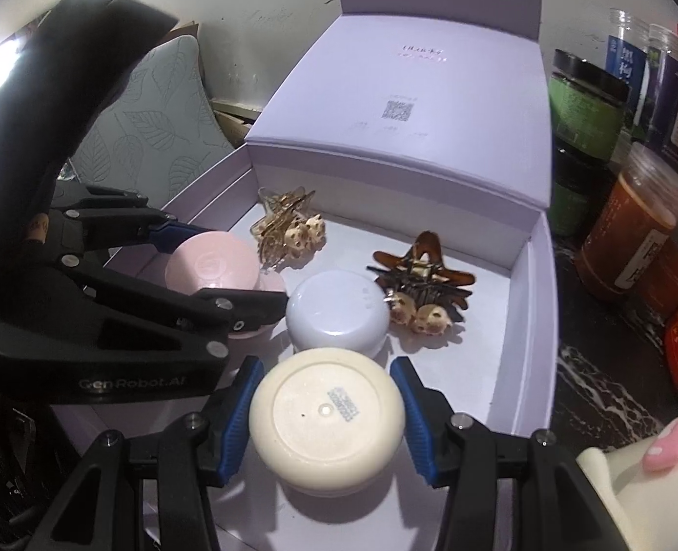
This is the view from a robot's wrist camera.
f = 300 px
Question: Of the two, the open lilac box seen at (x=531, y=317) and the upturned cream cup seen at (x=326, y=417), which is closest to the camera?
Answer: The upturned cream cup.

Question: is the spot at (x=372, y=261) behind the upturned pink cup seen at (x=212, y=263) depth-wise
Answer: Yes.

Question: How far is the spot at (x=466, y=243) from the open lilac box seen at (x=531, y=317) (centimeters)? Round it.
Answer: 8 centimeters.

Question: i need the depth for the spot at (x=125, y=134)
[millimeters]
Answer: 523 millimeters.

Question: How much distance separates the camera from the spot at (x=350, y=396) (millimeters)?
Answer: 86 millimeters.

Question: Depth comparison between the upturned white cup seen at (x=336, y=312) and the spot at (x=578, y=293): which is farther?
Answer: The spot at (x=578, y=293).

